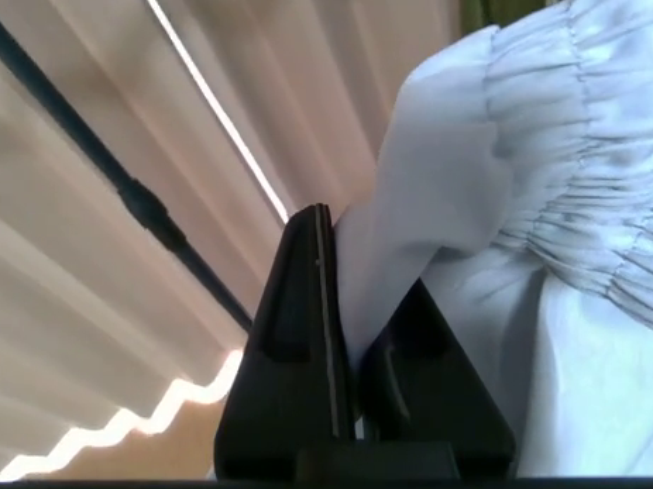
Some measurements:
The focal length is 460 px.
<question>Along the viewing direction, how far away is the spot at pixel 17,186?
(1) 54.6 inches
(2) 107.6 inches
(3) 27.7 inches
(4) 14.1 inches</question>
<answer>3</answer>
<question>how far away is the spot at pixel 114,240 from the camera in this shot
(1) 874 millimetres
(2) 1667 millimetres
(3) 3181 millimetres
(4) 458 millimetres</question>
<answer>1</answer>
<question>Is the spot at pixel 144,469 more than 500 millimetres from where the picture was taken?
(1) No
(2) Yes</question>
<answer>2</answer>
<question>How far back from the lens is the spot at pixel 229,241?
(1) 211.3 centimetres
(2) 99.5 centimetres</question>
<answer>2</answer>
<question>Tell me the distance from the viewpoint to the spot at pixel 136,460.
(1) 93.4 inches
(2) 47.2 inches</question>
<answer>2</answer>
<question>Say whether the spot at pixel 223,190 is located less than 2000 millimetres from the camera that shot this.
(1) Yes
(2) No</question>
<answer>1</answer>
